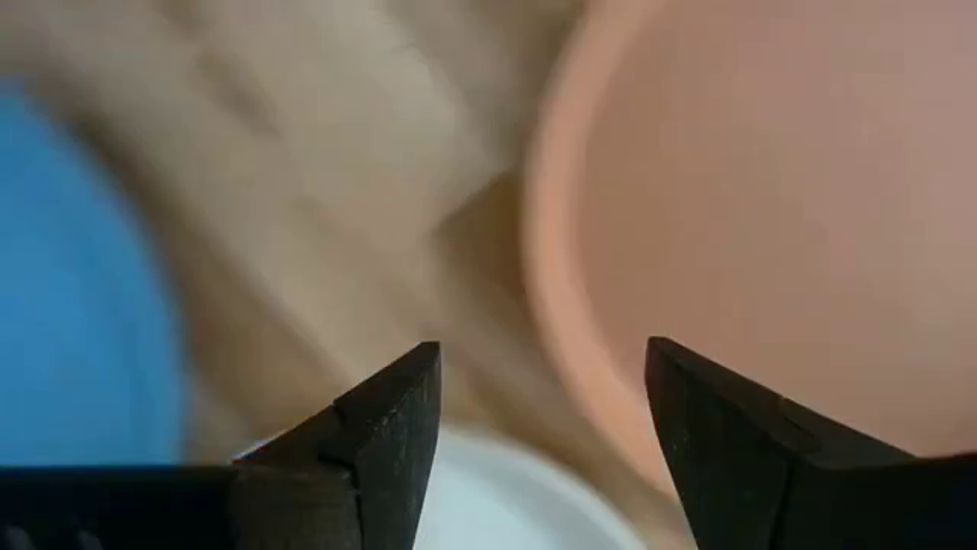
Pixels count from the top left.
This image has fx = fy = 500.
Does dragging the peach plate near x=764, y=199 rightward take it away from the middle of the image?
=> yes
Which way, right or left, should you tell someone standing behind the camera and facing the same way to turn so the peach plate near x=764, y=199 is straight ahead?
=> right
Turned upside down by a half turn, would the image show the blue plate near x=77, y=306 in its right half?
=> yes
